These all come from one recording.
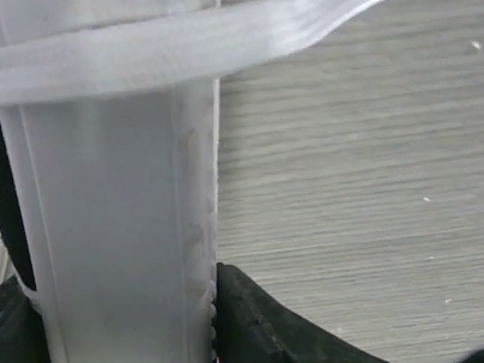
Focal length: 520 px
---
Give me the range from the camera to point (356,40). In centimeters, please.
roughly 17 centimeters
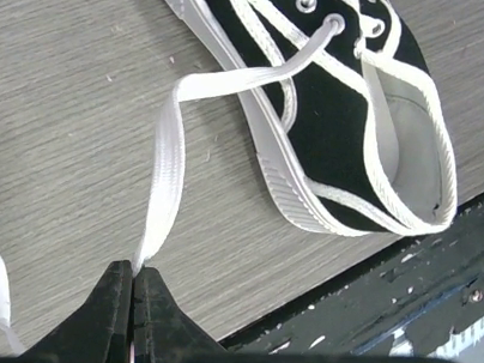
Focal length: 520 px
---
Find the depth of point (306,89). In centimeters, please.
roughly 24 centimeters
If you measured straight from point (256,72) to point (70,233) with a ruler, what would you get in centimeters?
roughly 12 centimeters
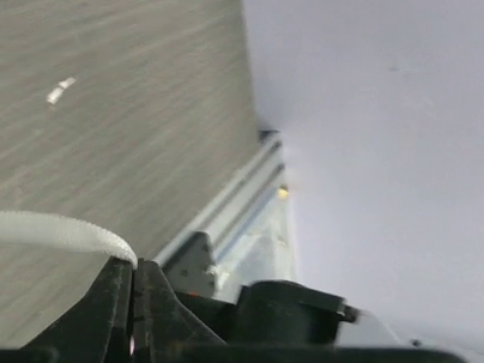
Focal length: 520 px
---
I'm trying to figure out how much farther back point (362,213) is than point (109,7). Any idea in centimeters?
roughly 29 centimeters
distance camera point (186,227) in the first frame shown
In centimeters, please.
roughly 10 centimeters
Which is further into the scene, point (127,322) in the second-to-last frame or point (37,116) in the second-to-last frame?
point (37,116) in the second-to-last frame
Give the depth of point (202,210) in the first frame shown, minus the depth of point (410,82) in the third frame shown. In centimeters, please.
-45 centimeters
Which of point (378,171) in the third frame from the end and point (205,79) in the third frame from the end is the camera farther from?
point (378,171) in the third frame from the end
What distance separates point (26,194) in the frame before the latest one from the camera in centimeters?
roughly 23 centimeters
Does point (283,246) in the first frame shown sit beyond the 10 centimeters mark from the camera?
yes
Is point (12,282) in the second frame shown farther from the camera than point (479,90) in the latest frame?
no
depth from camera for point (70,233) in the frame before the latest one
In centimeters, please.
roughly 25 centimeters
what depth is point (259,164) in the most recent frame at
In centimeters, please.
roughly 59 centimeters
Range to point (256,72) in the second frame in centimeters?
roughly 24 centimeters
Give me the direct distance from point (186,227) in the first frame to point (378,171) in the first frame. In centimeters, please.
roughly 10 centimeters
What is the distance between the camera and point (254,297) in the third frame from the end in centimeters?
roughly 11 centimeters
